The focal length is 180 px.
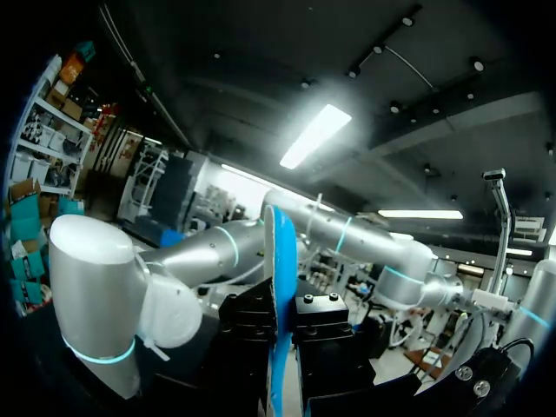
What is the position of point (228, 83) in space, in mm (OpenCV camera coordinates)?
(-840, -2003, 2227)

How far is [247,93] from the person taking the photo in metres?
2.371

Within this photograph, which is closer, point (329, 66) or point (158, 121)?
point (329, 66)

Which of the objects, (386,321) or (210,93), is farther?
(210,93)

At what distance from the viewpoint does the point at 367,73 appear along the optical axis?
4.608 feet

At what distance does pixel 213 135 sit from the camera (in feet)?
13.909

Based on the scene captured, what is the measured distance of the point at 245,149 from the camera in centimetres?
445.1

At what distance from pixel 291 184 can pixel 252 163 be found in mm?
1145

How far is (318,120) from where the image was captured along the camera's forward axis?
181.2 cm

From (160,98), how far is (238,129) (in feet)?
6.115

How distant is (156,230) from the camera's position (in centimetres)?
144.6

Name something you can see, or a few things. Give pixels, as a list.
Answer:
- insole (276,261)

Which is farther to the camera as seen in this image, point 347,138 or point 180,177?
point 347,138

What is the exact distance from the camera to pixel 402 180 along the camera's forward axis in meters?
2.787

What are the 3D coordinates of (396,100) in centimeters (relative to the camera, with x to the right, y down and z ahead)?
(133.9, -134.1, 155.8)

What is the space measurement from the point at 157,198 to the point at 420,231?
20.350 feet

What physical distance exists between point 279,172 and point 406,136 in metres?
3.369

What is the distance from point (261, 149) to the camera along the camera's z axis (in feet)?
13.597
